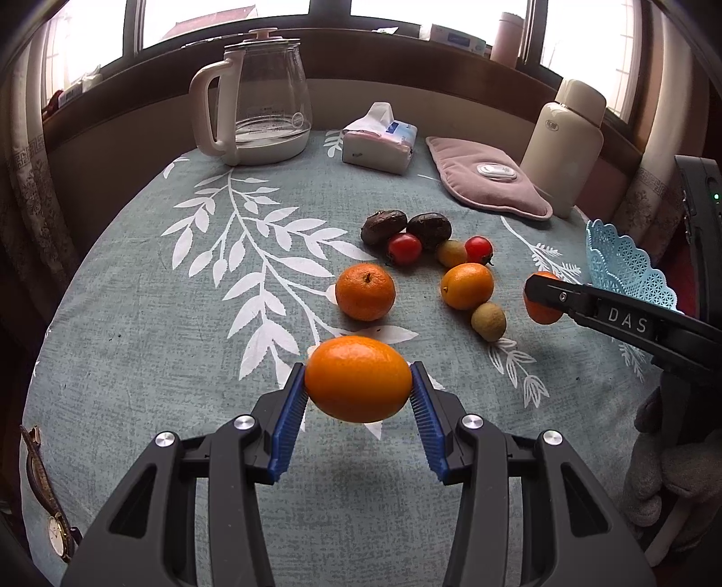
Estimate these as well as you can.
Say the depth of the spot at pixel x=268, y=498. In centimetres, please. Round it. Use a full sentence.
Measured from the camera, the spot at pixel x=268, y=498 is 11 cm away.

If I'm looking through this camera, how far away is the cream thermos at x=566, y=145 in centimetres? Round it. Use a full sentence.
The camera sees the cream thermos at x=566, y=145 at a depth of 29 cm.

If I drew a straight line from the cream thermos at x=566, y=145 to the spot at pixel x=268, y=498, how long would it be in centimetres? Round it. Use a full sentence.
As the crow flies, the cream thermos at x=566, y=145 to the spot at pixel x=268, y=498 is 53 cm.

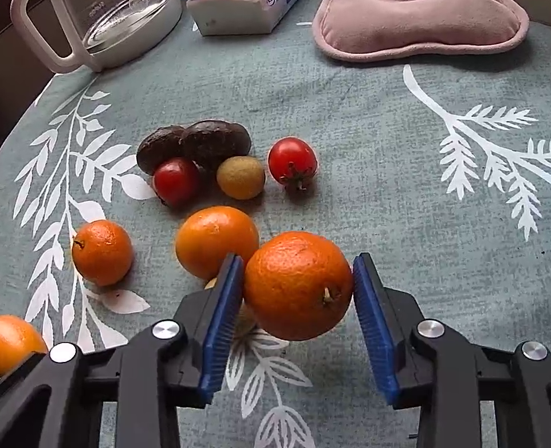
Say the depth of the spot at pixel x=392, y=324. In centimetres, please. Round it. Use a full sentence.
Measured from the camera, the spot at pixel x=392, y=324 is 8 cm away.

If I'm looking through this camera, how far away is the spot at pixel x=63, y=350 in centimetres? Round it. Use a full sentence.
The camera sees the spot at pixel x=63, y=350 at a depth of 7 cm.

If I drew a straight line from the spot at pixel x=176, y=11 to the spot at pixel x=8, y=172, how long would it be in centimetres? Round it. Use a full sentence.
As the crow flies, the spot at pixel x=176, y=11 to the spot at pixel x=8, y=172 is 28 cm.

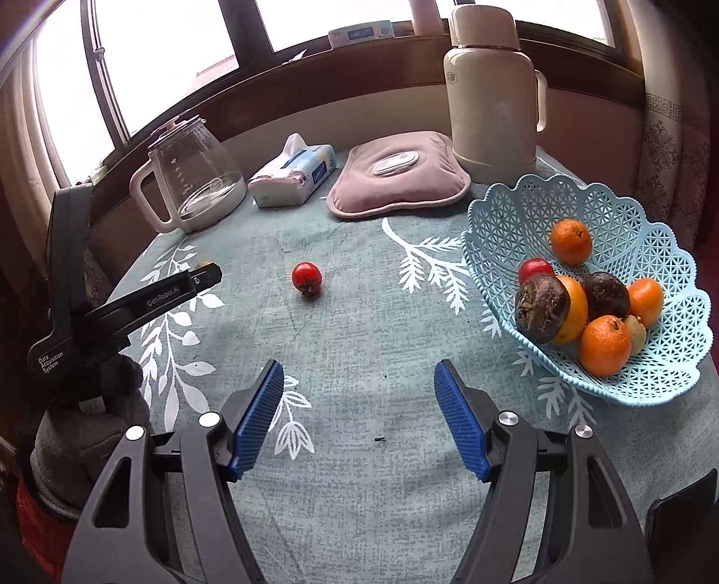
Say the depth of the spot at pixel x=326, y=306. In centimetres, please. Round it. Use a full sentence.
Measured from the camera, the spot at pixel x=326, y=306 is 23 cm away.

If I'm looking through this camera, how far away is the light blue lattice basket at x=508, y=210 in centimetres? Round it. Use a full sentence.
The camera sees the light blue lattice basket at x=508, y=210 at a depth of 20 cm.

If I drew a straight line from the light blue lattice basket at x=508, y=210 to the spot at pixel x=462, y=369, how long would it be in centimetres? Round it. Use a full sentence.
As the crow flies, the light blue lattice basket at x=508, y=210 to the spot at pixel x=462, y=369 is 14 cm.

